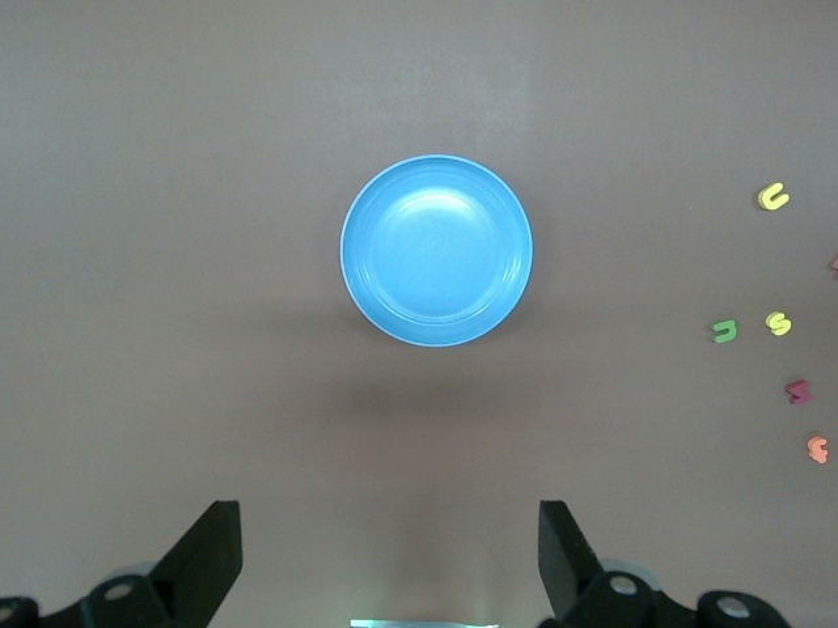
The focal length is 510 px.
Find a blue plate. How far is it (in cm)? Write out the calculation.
Position in the image: (437, 238)
Opposite edges: (341, 250), (532, 250)
Span in the image = 532 − 341 = 191 px
Physical span ≈ 19.6 cm
Distance from the camera = focal length × physical span / span in the image = 510 × 19.6 / 191 = 52.3 cm
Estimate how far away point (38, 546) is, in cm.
62.6
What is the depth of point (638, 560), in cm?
62.9
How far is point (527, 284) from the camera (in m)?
0.550
